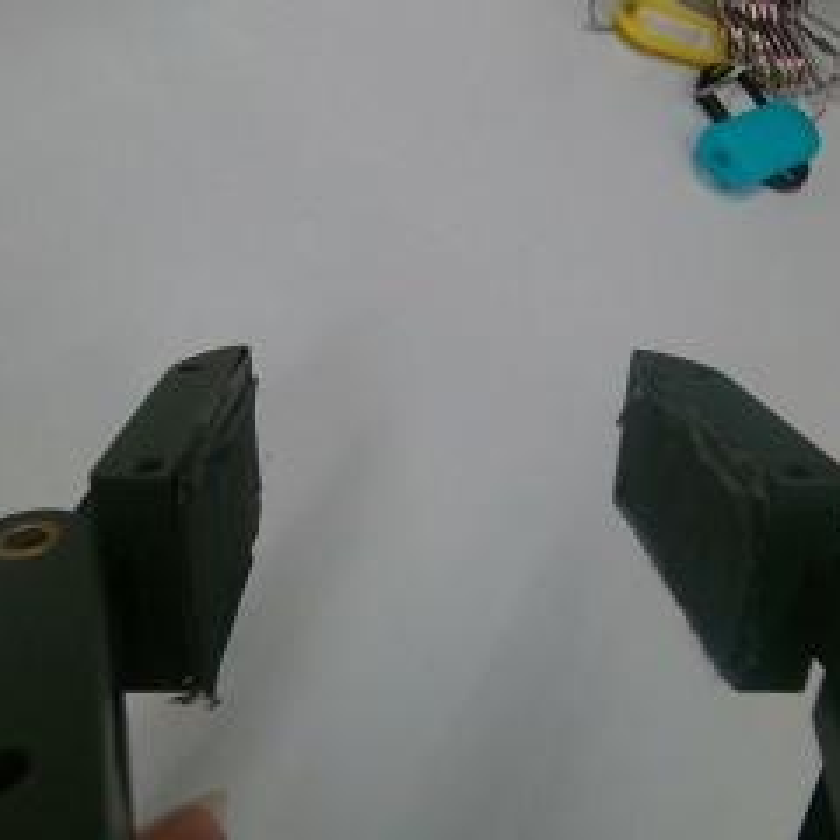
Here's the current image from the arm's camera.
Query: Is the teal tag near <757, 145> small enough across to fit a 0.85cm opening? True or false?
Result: False.
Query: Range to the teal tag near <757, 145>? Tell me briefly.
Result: Somewhere near 22.1cm.
